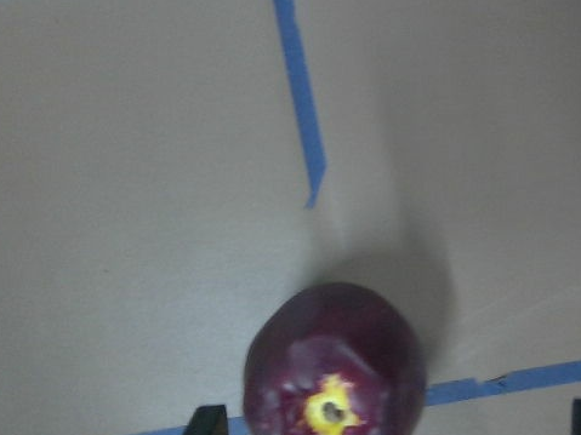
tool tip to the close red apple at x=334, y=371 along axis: 42 mm.
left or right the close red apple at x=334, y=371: Left.
